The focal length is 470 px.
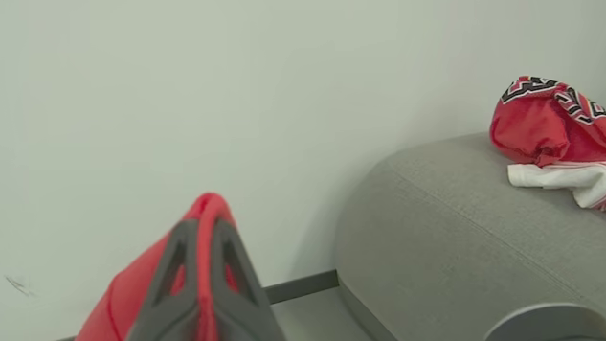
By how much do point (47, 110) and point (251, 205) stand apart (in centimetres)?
34.5

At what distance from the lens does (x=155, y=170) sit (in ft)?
2.06

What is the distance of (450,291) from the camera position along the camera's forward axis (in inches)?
24.68

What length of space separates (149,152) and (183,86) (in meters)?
0.10

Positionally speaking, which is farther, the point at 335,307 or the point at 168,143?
the point at 335,307

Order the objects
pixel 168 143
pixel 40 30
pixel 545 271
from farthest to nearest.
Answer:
pixel 168 143, pixel 545 271, pixel 40 30

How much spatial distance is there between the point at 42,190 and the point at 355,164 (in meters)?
0.49

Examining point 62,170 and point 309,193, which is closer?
point 62,170

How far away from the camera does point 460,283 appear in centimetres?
61.5

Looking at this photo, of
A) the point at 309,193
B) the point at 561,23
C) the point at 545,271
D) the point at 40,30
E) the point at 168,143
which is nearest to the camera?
the point at 40,30

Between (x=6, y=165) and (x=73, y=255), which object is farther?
(x=73, y=255)

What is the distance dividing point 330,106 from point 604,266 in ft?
1.25

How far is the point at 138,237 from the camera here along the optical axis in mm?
665

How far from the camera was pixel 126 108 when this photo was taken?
56.5 cm

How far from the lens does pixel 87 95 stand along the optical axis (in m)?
0.53

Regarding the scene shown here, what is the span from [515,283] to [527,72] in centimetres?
49.2

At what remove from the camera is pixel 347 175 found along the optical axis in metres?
0.82

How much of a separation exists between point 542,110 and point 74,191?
0.61 m

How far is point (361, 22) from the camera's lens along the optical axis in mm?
685

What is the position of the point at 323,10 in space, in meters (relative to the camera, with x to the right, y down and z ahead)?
(0.025, -0.213, 0.642)

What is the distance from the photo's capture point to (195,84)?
599 mm

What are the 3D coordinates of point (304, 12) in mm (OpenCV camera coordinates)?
(1, -206, 631)

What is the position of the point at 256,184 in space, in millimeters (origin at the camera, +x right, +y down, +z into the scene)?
(-73, 23, 732)
